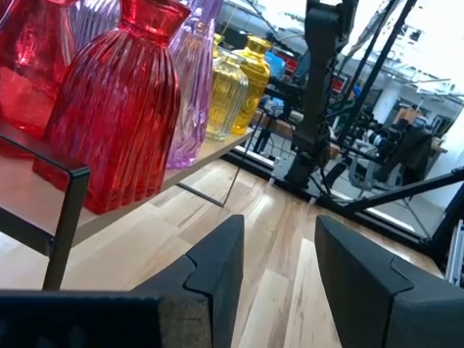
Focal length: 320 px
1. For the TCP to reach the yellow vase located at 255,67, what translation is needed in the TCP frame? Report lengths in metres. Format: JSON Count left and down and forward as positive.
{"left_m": 0.012, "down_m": -0.046, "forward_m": 0.323}
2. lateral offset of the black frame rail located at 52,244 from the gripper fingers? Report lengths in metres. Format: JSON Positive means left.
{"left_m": 0.099}
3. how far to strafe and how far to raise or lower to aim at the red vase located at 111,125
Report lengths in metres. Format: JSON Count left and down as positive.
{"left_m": 0.082, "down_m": -0.024}
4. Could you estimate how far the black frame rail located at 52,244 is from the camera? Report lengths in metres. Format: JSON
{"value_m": 0.137}
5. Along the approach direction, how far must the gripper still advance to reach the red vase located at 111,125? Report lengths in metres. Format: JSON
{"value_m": 0.059}
